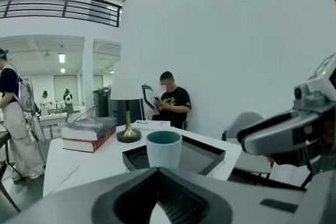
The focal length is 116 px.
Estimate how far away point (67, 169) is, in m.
0.312
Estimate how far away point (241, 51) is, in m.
1.001
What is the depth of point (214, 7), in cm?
109.1
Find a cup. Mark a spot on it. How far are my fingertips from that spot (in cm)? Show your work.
Where the fingertips would meet: pixel (162, 163), depth ≈ 11.0 cm
Cup: pixel (163, 148), depth ≈ 21.4 cm
Ahead = object depth - fingertip depth = 21.4 - 11.0 = 10.4 cm
Right of the fingertips ≈ 0.9 cm
Down from the fingertips ≈ 2.0 cm
Total distance = √(ahead² + right² + down²) = √(10.4² + 0.9² + 2.0²) = 10.6 cm
